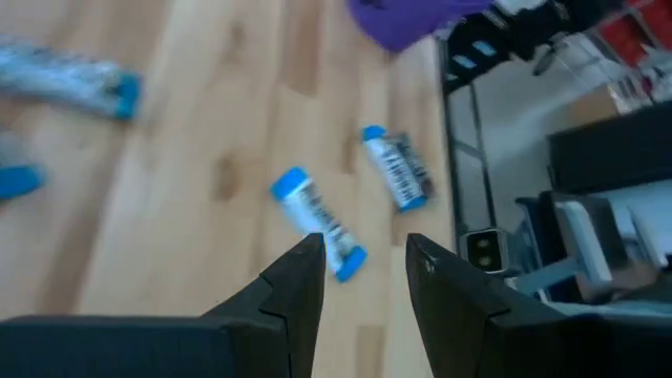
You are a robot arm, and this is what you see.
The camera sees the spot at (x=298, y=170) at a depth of 27 cm.
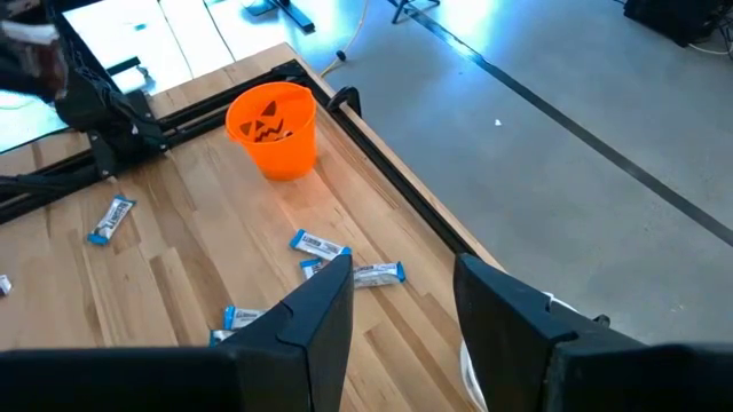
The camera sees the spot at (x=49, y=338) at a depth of 53 cm.
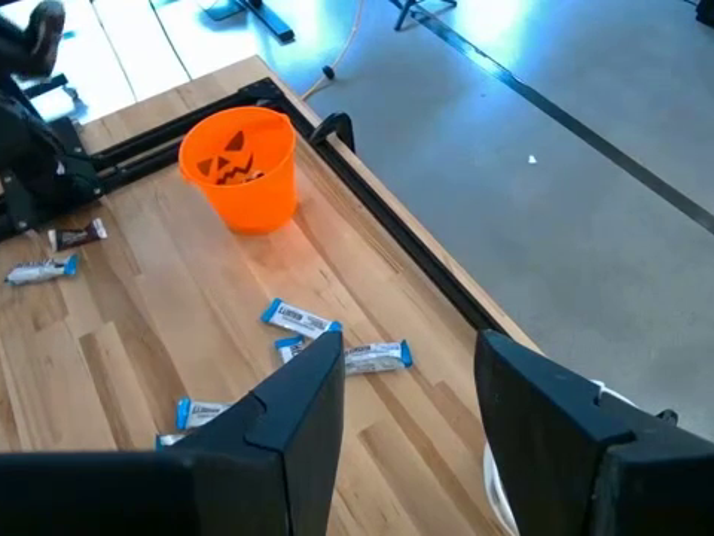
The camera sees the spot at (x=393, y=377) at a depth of 55 cm.
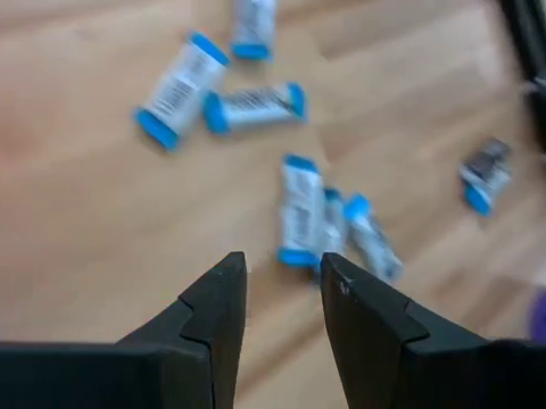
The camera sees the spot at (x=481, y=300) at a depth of 45 cm.
